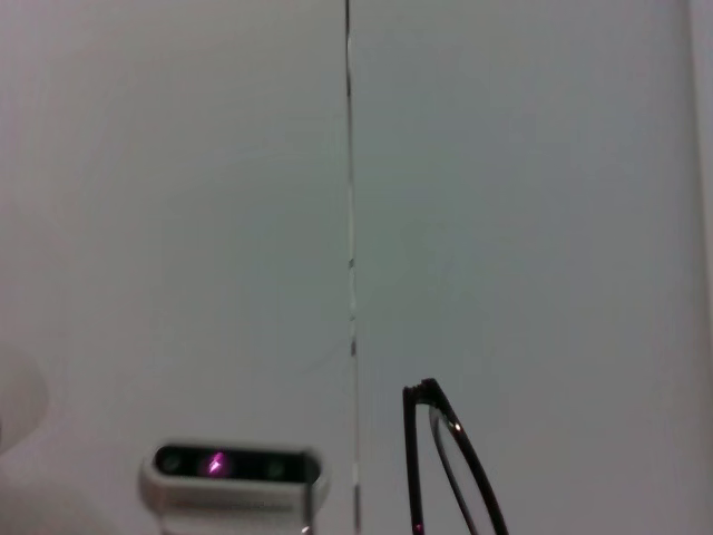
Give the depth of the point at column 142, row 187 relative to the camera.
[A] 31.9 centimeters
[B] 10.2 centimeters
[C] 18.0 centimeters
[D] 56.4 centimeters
[D]
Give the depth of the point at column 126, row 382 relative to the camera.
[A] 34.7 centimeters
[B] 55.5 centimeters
[B]
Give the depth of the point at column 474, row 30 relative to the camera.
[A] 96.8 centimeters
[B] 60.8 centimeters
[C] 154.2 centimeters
[B]
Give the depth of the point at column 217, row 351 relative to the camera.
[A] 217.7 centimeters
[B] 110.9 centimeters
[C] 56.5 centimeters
[C]
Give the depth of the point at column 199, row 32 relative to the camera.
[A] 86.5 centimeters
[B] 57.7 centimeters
[B]
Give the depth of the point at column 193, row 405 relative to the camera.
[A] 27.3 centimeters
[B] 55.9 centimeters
[B]
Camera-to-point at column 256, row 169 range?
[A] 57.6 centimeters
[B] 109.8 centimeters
[A]
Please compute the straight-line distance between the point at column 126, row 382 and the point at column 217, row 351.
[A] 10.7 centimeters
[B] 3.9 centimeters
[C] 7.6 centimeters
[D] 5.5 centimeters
[C]
